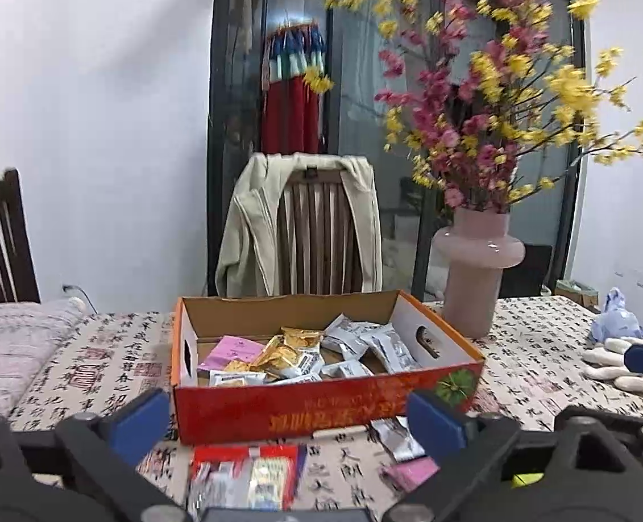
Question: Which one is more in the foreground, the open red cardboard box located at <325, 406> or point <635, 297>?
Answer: open red cardboard box located at <325, 406>

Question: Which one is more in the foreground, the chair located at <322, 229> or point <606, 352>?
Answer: point <606, 352>

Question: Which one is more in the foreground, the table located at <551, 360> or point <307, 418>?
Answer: point <307, 418>

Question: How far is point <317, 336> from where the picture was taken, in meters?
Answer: 0.574

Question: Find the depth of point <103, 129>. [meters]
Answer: 1.575

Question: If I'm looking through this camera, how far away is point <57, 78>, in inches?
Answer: 47.5

